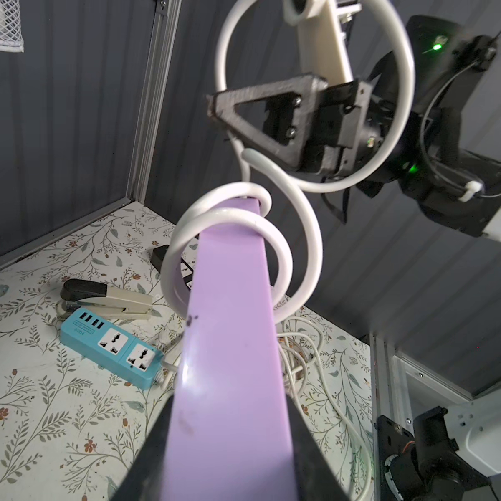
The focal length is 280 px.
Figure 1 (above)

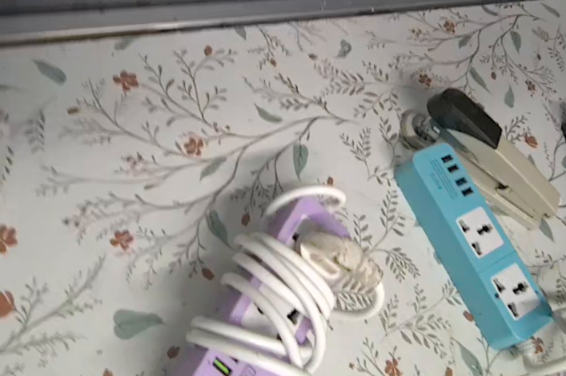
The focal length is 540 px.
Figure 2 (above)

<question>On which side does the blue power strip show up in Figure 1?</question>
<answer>left</answer>
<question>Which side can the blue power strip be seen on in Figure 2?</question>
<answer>right</answer>
